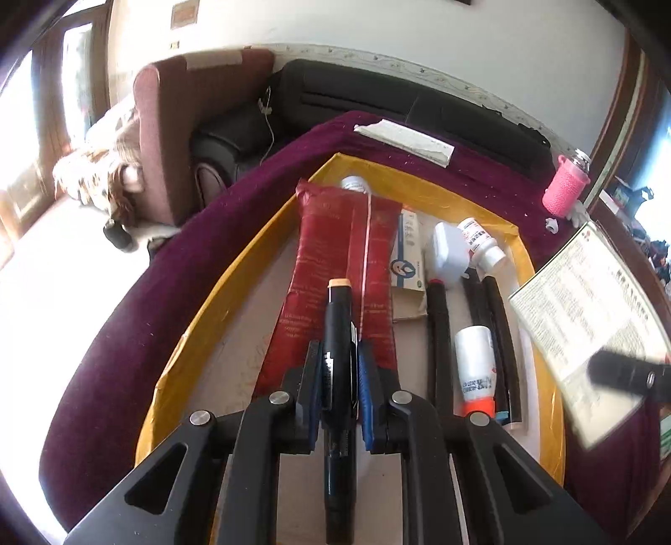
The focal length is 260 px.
the long red pouch near column 336, row 268 camera range (cm) ... 15
the black tubes near column 499, row 336 distance from lens (cm) ... 17
the slim black pen near column 341, row 331 depth from viewpoint (cm) ... 12
farthest of the point at column 371, row 359 and the yellow-rimmed tray near column 233, row 288 ... yellow-rimmed tray near column 233, row 288
